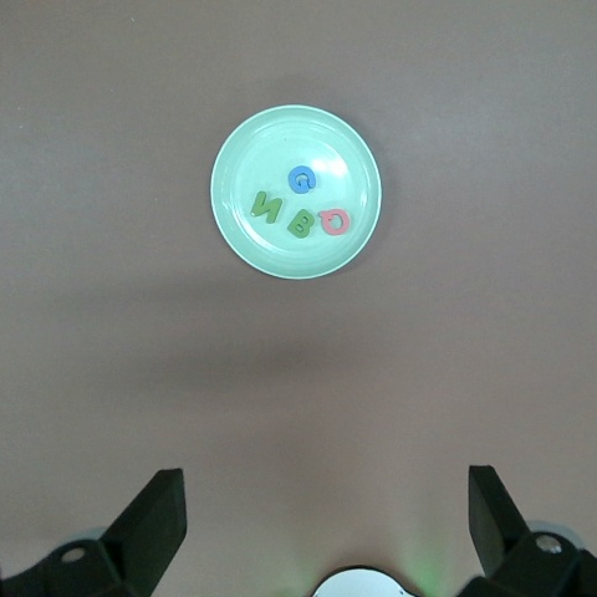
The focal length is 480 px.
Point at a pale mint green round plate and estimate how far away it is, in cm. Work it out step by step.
Position in the image: (301, 224)
Opposite edges: (296, 106), (296, 279)
Size in the image = 279 - 106 = 173 px
True size: about 19.8 cm
Depth = focal length * true size / size in the image = 480 * 19.8 / 173 = 54.9 cm
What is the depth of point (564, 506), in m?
0.673
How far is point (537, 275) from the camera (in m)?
0.604
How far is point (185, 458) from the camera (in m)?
0.655
